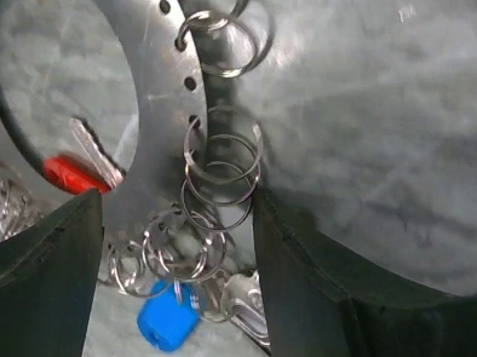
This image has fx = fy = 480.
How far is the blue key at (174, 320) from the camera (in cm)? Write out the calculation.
Real size: about 2.0 cm
Endpoints: (153, 299), (189, 335)
Size in pixels = sqrt((189 - 153)^2 + (335 - 299)^2) = 51 px
Depth = focal length * real size / size in pixels = 480 * 2.0 / 51 = 18.8 cm
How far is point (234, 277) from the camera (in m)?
0.170
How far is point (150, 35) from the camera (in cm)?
14.7
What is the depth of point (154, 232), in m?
0.174
